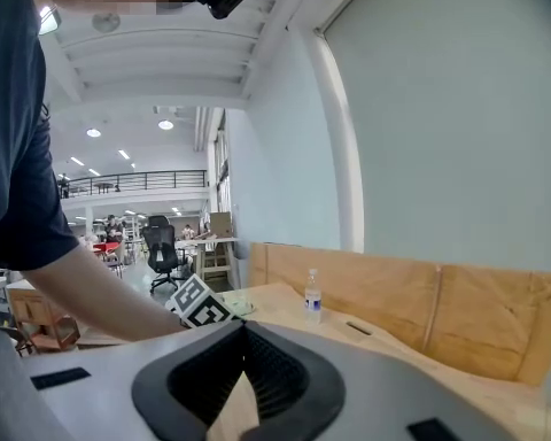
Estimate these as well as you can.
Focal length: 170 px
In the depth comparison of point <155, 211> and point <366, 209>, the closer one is point <366, 209>.
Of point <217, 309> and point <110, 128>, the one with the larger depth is point <110, 128>.
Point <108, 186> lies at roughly 3.67 meters from the camera.
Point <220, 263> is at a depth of 2.21 meters.
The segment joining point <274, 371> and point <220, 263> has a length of 2.32 meters.
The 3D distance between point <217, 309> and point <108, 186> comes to 5.90 meters.
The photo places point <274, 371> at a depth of 0.07 meters.
